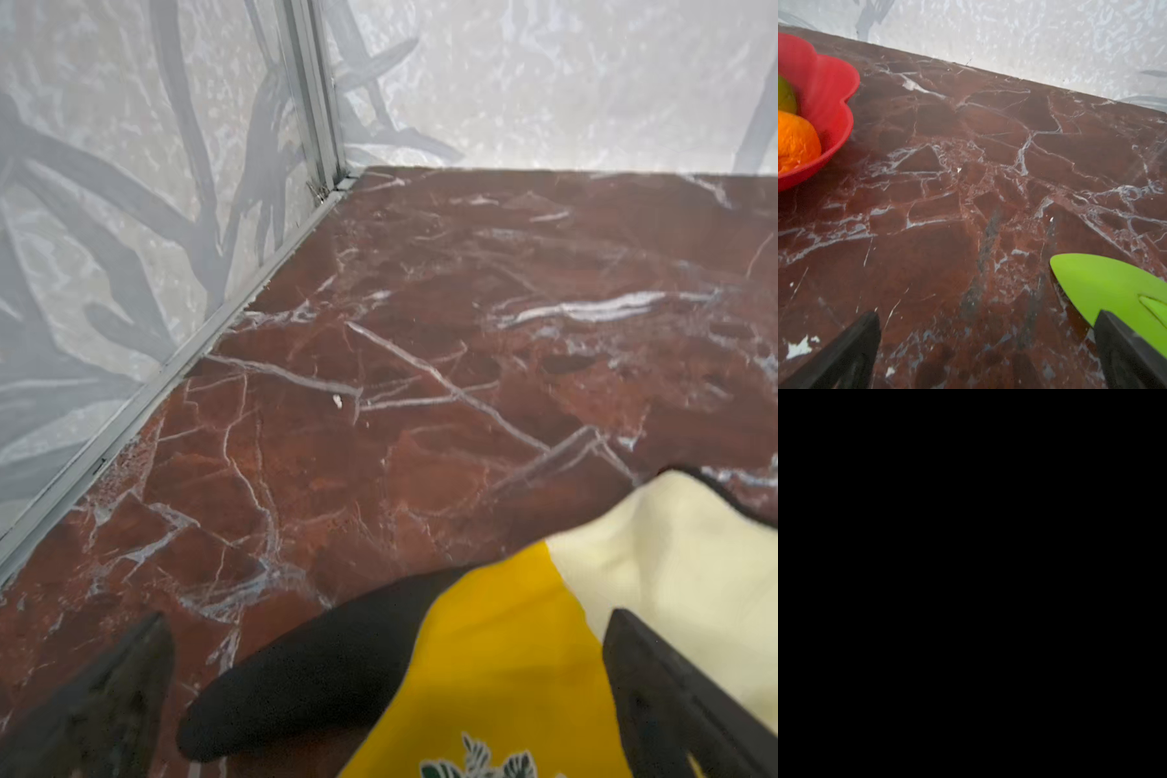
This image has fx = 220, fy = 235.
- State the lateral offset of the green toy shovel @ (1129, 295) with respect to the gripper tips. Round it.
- 10 centimeters to the right
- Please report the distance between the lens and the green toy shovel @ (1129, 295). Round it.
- about 15 centimeters
